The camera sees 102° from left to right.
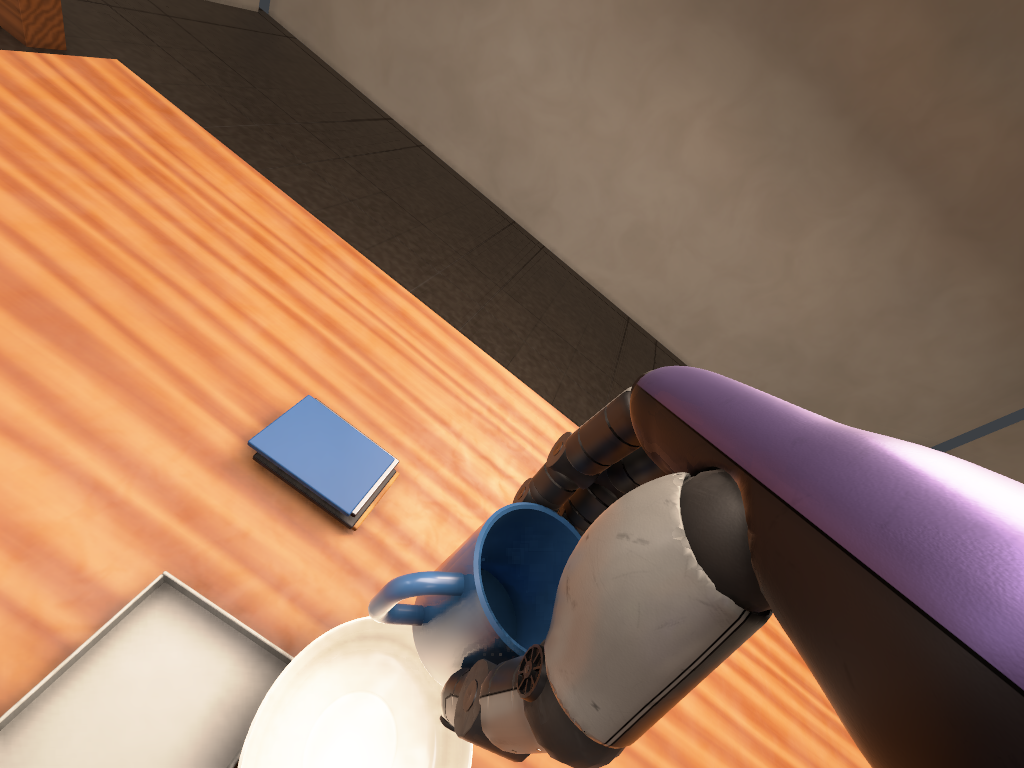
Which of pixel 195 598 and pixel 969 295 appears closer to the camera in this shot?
pixel 195 598

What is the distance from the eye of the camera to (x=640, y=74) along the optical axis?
2810 mm

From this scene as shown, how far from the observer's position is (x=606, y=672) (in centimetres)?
12.1

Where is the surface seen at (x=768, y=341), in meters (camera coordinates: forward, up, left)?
(3.450, 0.354, -2.135)

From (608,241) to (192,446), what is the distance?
3461 mm

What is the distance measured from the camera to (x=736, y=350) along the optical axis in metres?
3.576

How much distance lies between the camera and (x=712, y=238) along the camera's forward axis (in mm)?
3186

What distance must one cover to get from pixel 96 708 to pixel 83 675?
0.083 ft

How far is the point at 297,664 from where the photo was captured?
330 millimetres

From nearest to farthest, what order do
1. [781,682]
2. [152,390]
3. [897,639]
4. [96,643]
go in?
[897,639]
[96,643]
[152,390]
[781,682]

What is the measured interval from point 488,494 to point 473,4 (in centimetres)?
365.7

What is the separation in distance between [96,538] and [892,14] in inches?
151.28

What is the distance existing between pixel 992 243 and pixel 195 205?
13.690ft

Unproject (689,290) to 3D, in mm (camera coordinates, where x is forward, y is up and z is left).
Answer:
(3443, 777, -1474)

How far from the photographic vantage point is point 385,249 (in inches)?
92.37

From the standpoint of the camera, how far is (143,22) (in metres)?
2.383

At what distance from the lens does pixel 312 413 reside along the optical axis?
487mm

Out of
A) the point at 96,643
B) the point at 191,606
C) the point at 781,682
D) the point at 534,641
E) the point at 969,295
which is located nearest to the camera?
the point at 534,641

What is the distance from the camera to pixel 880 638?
70mm

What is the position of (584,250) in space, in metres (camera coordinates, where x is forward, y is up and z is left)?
(3.553, 1.144, -0.621)

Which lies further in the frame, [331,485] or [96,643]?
[331,485]

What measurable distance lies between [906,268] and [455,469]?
376.4 centimetres

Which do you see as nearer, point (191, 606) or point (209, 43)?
point (191, 606)
